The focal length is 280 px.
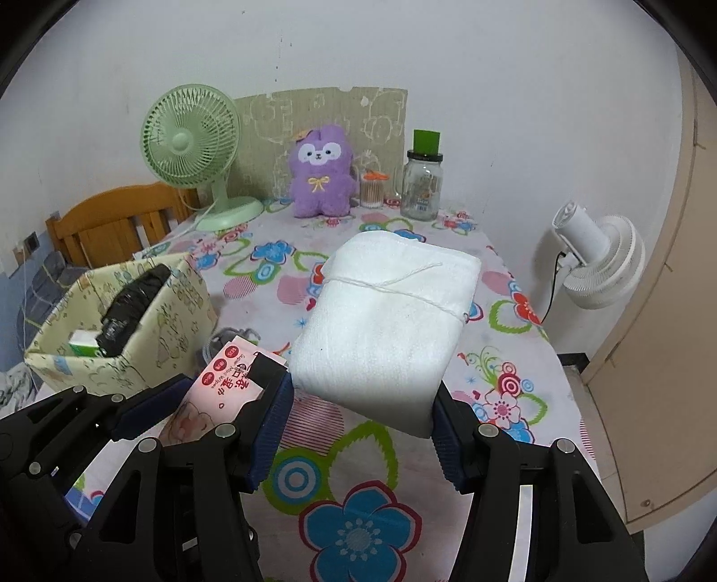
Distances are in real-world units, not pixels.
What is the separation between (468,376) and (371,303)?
184mm

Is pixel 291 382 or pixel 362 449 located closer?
pixel 291 382

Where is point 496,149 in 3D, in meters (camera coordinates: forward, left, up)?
(0.539, -0.347, 0.389)

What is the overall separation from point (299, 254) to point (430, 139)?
1.074 ft

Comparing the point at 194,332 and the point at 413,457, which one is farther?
the point at 194,332

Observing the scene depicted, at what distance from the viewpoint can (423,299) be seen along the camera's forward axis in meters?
0.114

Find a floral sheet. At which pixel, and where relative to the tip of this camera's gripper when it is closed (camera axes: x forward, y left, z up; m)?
[358,506], offset (0.033, -0.001, -0.108)

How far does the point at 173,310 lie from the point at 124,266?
127 mm

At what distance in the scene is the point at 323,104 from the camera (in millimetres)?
504

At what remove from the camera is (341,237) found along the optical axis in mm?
470

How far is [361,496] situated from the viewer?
0.551 feet

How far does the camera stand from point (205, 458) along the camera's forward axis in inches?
2.42

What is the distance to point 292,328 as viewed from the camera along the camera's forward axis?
301 millimetres

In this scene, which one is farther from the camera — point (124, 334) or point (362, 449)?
point (362, 449)

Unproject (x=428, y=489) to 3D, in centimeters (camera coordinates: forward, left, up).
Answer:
(17.0, -5.4, -13.7)

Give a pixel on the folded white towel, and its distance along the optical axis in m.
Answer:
(386,323), 0.112 m

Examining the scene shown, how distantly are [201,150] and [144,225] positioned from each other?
19.18 inches

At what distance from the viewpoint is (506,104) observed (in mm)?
455

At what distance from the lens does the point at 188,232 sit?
526 mm
